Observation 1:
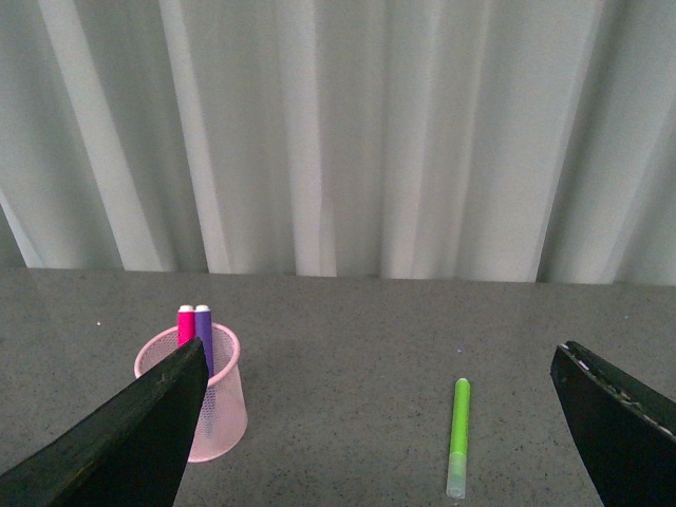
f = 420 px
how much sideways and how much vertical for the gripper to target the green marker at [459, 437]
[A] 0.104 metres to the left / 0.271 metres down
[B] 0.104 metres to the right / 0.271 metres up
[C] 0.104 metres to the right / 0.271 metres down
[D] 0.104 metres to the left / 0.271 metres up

C

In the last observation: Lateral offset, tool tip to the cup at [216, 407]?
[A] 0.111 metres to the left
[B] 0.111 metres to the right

A

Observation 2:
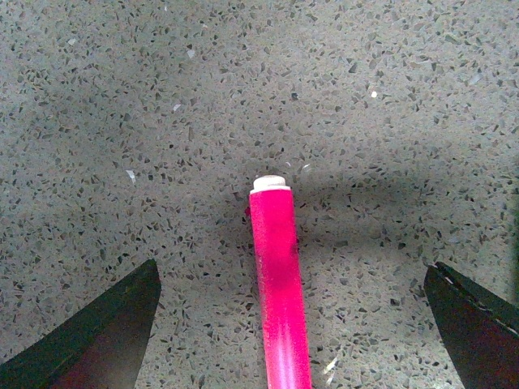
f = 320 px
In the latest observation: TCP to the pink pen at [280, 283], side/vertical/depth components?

0.001 metres to the left / 0.009 metres down / 0.003 metres forward.

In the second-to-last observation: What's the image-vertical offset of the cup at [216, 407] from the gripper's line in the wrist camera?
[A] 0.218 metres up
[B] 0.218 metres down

B

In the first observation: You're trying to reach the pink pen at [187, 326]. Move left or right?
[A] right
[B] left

B

